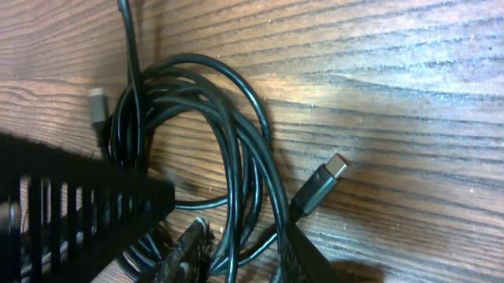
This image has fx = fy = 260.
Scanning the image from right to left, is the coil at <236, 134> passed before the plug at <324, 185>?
no
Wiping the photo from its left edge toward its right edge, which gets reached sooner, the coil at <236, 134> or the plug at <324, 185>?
the coil
